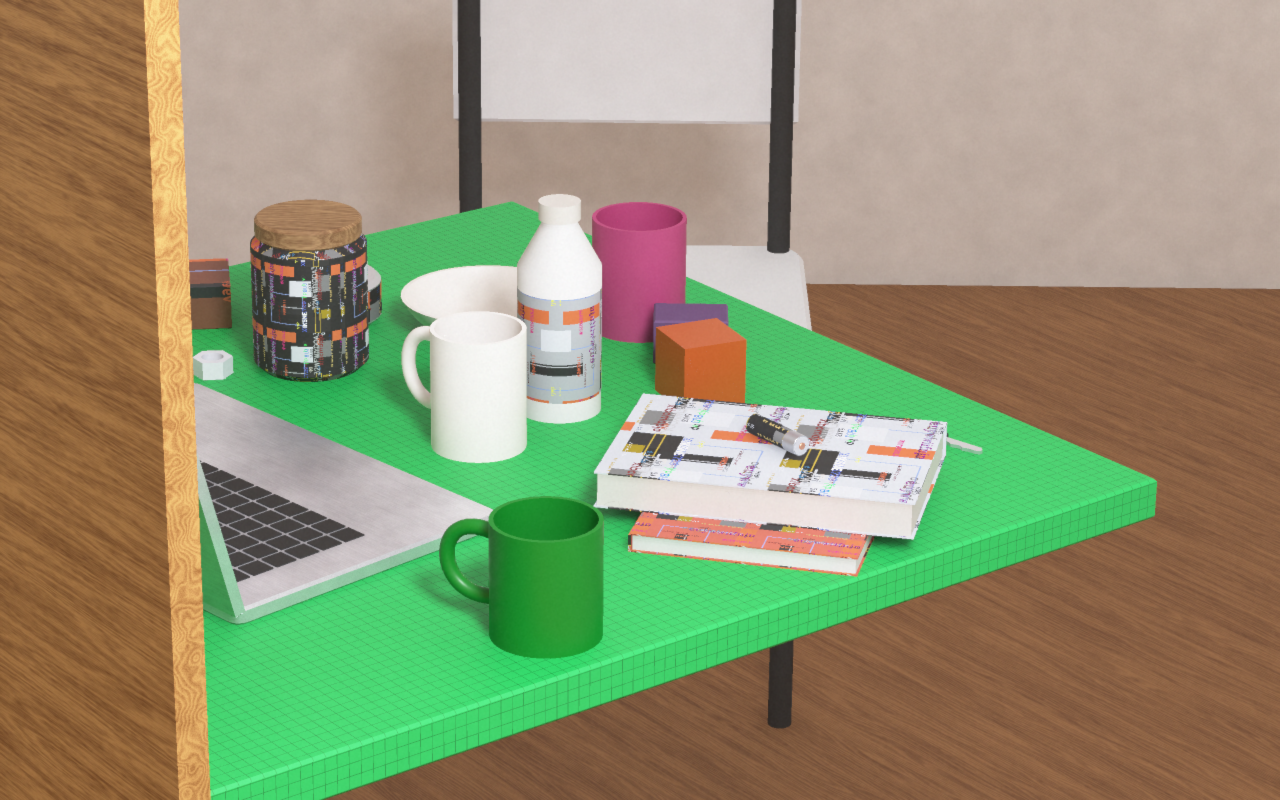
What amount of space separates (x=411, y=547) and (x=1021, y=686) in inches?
80.35

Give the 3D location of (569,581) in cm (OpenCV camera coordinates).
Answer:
(-4.3, 11.0, 207.7)

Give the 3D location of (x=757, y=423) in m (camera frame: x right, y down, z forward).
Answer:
(0.079, 0.016, 2.318)

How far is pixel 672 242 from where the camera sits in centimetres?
258.2

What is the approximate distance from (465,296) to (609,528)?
16.98 inches

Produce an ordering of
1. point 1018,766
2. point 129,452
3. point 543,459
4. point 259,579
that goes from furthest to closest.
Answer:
point 1018,766
point 543,459
point 259,579
point 129,452

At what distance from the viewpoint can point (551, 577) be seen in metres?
2.072

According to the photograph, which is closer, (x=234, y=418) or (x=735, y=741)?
(x=234, y=418)

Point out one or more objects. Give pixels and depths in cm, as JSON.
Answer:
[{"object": "battery", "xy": [777, 434], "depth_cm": 230.2}, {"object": "bottle", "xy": [561, 315], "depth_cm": 241.7}]

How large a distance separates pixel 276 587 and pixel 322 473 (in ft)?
0.608

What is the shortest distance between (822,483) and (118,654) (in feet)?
1.757

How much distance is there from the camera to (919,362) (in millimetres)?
5165

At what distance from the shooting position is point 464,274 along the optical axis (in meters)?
2.663

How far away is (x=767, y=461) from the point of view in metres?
2.287

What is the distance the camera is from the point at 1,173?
1906 millimetres

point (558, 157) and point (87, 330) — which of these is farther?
point (558, 157)

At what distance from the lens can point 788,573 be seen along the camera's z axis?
2.212 metres

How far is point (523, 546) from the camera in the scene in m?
2.067
